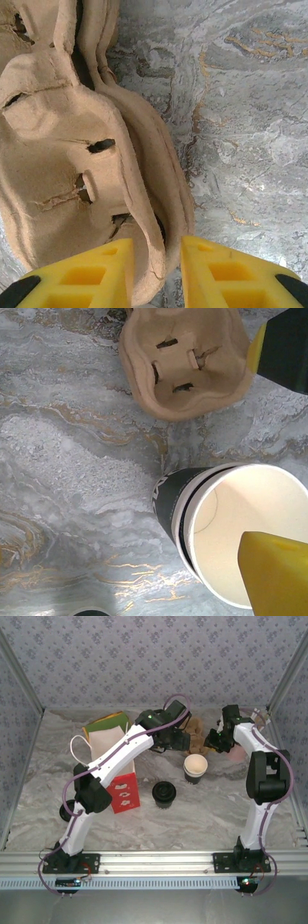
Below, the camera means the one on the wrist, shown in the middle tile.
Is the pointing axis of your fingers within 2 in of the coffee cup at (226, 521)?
no

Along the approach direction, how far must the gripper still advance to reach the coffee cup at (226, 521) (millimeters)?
136

